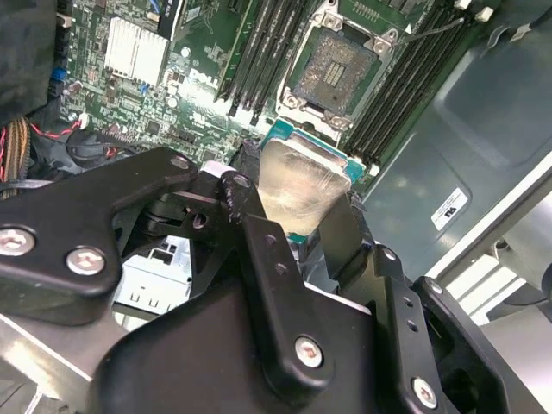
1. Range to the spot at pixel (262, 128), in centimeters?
32.3 cm
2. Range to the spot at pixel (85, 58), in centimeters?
28.8 cm
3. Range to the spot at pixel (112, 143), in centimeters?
32.9 cm
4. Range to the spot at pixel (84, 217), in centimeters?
6.8 cm
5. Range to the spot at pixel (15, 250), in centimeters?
5.5 cm
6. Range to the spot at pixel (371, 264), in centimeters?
11.5 cm
